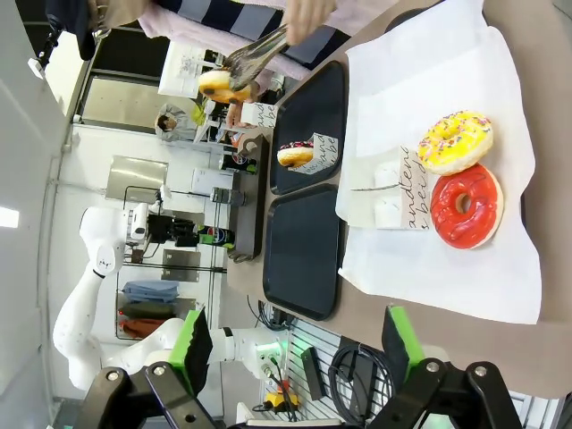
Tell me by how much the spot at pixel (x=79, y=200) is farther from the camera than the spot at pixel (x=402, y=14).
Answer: 2.45 metres.
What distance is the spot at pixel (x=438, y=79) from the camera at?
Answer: 0.35 metres.
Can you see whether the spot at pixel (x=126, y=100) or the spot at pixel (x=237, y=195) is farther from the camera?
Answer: The spot at pixel (x=126, y=100).
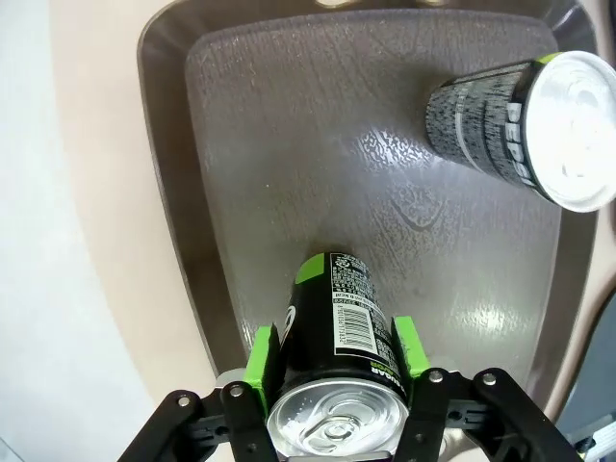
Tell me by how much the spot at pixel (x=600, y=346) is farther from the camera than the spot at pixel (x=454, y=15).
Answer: 0.10 metres.
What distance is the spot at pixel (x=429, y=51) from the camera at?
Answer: 0.17 metres.
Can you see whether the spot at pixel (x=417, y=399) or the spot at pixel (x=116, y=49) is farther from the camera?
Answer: The spot at pixel (x=116, y=49).
